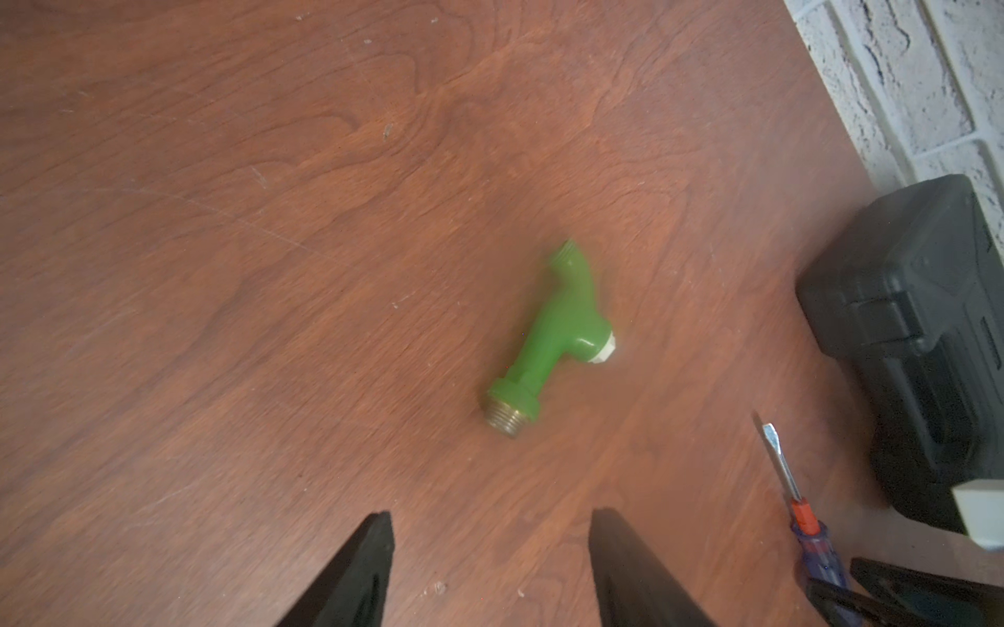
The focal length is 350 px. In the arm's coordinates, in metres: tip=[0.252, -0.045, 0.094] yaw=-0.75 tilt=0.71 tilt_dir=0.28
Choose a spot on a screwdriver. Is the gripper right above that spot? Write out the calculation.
Screwdriver: pixel (821, 560)
Spot straight below the gripper: (426, 450)
Gap right in the picture ≈ 0.297 m
Gap up in the picture ≈ -0.098 m
Picture right, in the arm's axes = (cos(yaw), sin(yaw)) = (cos(-0.75), sin(-0.75)) = (0.732, -0.682)
Picture up, in the arm's axes = (-sin(yaw), cos(yaw)) = (0.682, 0.732)
Move = gap right · picture right + gap up · picture up = 0.297 · (0.732, -0.682) + (-0.098) · (0.682, 0.732) = (0.151, -0.274) m
Target = tip + move = (0.252, -0.045) + (0.151, -0.274) = (0.403, -0.319) m
Distance to move = √(0.151² + (-0.274)²) = 0.313 m
Lined up (within 0.02 m)? 0.313 ≥ 0.02, so no
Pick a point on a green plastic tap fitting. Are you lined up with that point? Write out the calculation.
Green plastic tap fitting: pixel (570, 327)
Spot straight below the gripper: (426, 450)
Gap right in the picture ≈ 0.070 m
Gap up in the picture ≈ 0.057 m
Picture right, in the arm's axes = (cos(yaw), sin(yaw)) = (cos(-0.75), sin(-0.75)) = (0.732, -0.682)
Picture up, in the arm's axes = (-sin(yaw), cos(yaw)) = (0.682, 0.732)
Move = gap right · picture right + gap up · picture up = 0.070 · (0.732, -0.682) + 0.057 · (0.682, 0.732) = (0.090, -0.006) m
Target = tip + move = (0.252, -0.045) + (0.090, -0.006) = (0.342, -0.051) m
Distance to move = √(0.090² + (-0.006)²) = 0.090 m
Lined up (within 0.02 m)? 0.090 ≥ 0.02, so no
